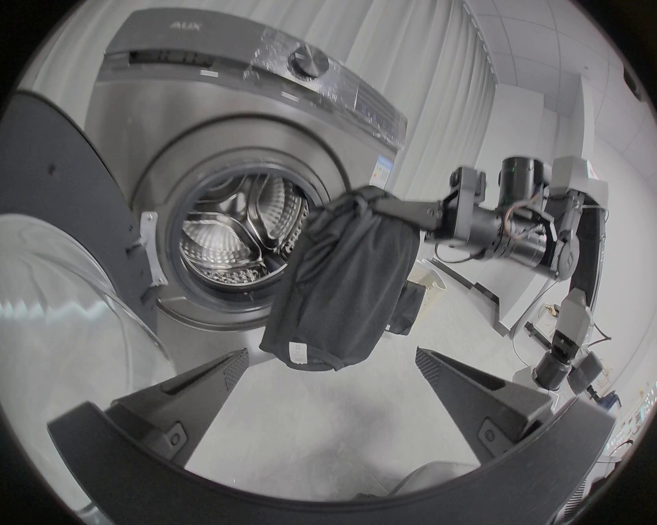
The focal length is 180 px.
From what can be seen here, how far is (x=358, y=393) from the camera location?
561 mm

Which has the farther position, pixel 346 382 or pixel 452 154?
pixel 452 154

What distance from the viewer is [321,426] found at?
430mm

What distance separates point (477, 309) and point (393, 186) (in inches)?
63.36

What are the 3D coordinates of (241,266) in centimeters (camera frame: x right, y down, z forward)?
(-32.4, 1.6, 62.9)

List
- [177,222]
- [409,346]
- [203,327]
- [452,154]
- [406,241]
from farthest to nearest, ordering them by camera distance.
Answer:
[452,154]
[409,346]
[203,327]
[177,222]
[406,241]

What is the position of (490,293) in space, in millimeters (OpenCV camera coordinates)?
(2186, 427, 1852)

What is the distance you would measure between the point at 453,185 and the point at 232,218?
1.895ft

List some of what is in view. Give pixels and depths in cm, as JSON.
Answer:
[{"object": "garment", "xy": [342, 281], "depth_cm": 18.4}]

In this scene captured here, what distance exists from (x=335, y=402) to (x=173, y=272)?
60.9cm

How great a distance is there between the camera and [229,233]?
0.556 metres

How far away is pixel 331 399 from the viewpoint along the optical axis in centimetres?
52.1

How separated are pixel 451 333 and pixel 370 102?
1.368 m

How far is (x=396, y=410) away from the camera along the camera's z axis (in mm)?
523

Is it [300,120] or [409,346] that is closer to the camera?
[300,120]

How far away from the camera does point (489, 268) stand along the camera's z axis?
177.0 centimetres

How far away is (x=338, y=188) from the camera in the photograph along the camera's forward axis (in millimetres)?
361

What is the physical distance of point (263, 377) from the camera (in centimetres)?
51.7
